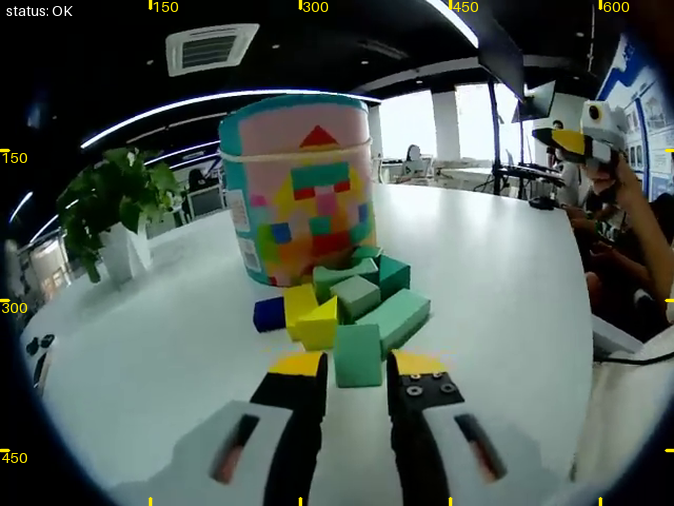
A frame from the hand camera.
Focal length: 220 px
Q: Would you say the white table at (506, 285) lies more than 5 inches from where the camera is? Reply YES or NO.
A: YES
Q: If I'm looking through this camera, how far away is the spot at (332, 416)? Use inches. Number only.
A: 4.1
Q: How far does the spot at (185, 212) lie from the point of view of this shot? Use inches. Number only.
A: 84.9
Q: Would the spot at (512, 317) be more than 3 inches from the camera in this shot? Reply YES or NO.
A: YES
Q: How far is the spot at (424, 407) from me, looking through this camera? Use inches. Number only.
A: 2.4
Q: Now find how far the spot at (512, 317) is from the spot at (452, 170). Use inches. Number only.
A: 87.8
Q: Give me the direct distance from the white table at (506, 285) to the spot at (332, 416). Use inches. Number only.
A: 8.2
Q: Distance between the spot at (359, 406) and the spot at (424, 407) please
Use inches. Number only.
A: 2.5
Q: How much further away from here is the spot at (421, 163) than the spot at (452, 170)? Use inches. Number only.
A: 41.4
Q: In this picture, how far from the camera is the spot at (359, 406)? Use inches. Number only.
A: 4.3
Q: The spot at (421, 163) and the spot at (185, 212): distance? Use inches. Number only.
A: 132.1
